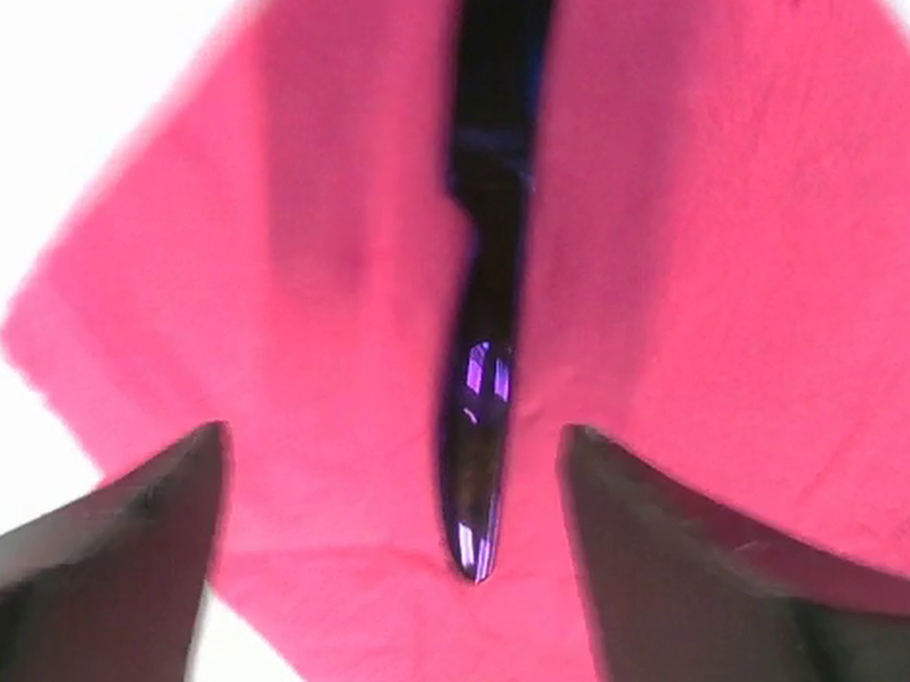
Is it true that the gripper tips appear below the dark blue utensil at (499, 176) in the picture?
Yes.
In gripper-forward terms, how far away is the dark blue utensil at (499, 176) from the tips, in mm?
Approximately 42 mm.
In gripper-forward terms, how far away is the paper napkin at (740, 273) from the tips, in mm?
Approximately 27 mm.
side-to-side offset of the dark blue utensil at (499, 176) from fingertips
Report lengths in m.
0.021 m right.
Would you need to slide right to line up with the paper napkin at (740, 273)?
Yes.
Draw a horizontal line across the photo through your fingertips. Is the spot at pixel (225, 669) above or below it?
Below.
